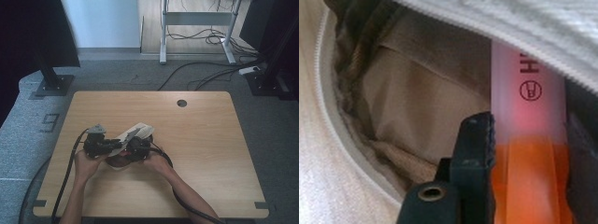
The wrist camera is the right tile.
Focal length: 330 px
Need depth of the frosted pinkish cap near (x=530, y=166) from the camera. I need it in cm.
About 8.2 cm.
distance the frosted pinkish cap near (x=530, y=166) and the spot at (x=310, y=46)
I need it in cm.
About 11.5 cm.
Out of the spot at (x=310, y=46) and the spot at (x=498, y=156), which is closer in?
The spot at (x=498, y=156).
